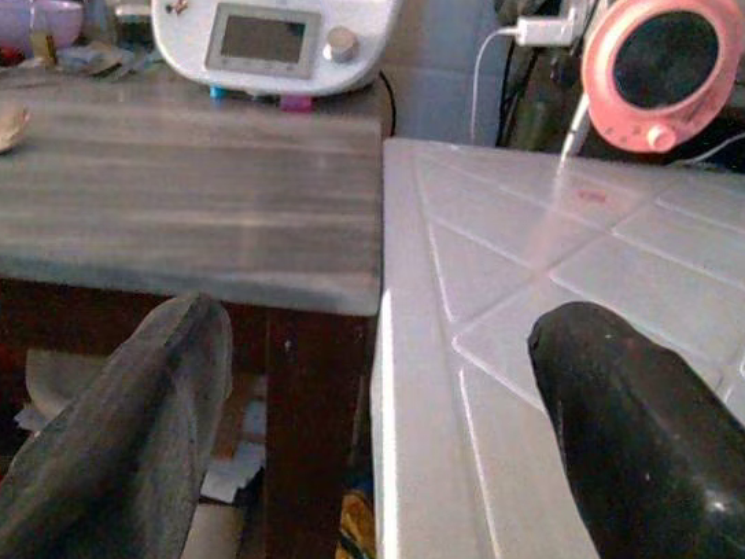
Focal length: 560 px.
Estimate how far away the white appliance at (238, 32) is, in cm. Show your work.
Real size ≈ 25.9 cm
Opposite edges: (154, 32), (390, 32)
Size in the image = 390 - 154 = 236 px
Distance = focal length · real size / size in the image = 560 · 25.9 / 236 = 61.5 cm
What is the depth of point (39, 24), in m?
0.67
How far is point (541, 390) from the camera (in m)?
0.10
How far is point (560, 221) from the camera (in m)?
0.41
